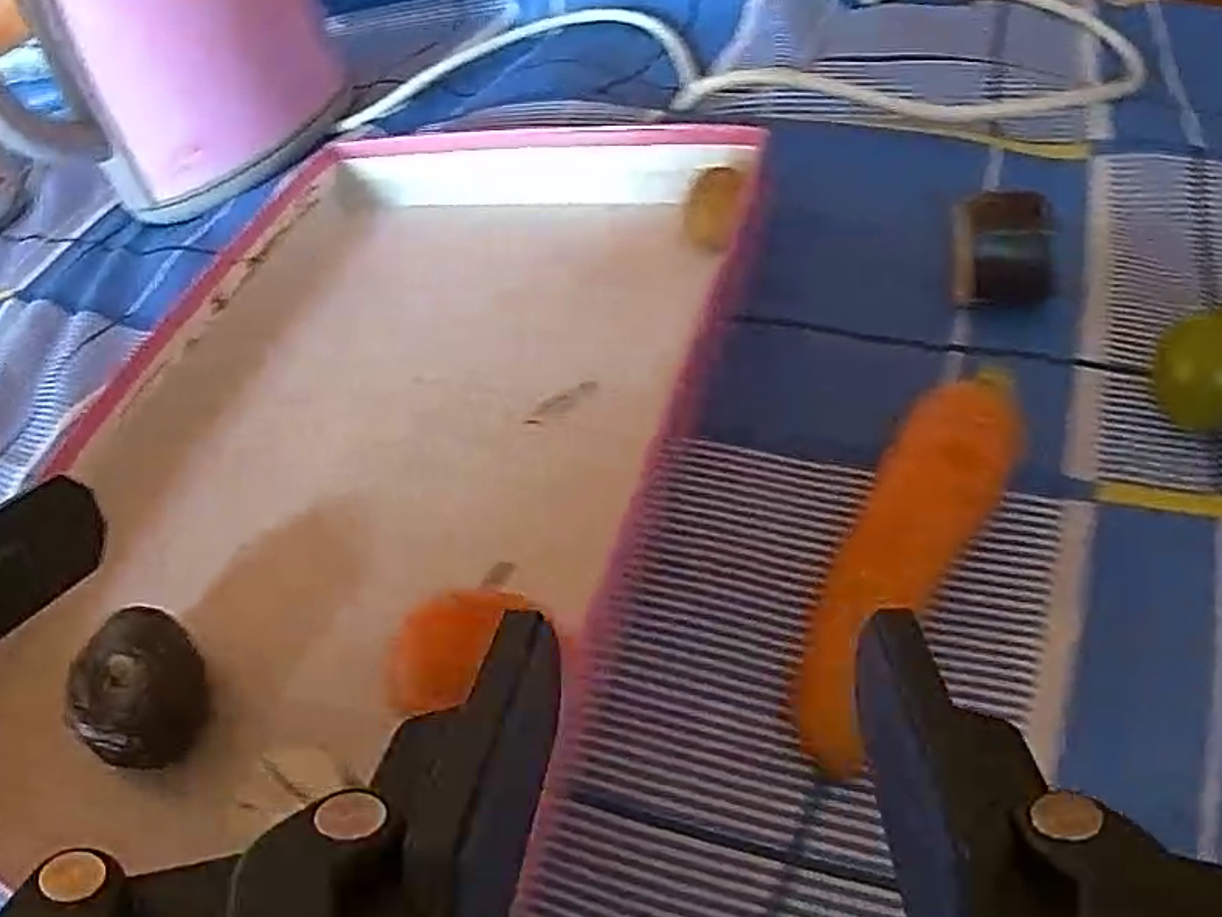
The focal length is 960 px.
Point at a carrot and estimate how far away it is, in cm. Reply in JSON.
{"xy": [906, 539], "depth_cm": 19.7}
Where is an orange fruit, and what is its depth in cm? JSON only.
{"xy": [448, 643], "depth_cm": 17.6}
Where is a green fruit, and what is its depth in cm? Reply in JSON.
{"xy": [1208, 371], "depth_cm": 21.6}
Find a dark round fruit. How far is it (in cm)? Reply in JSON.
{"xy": [134, 681], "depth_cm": 19.0}
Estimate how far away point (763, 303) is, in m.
0.30
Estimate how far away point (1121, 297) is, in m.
0.27
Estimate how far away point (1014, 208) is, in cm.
26.3
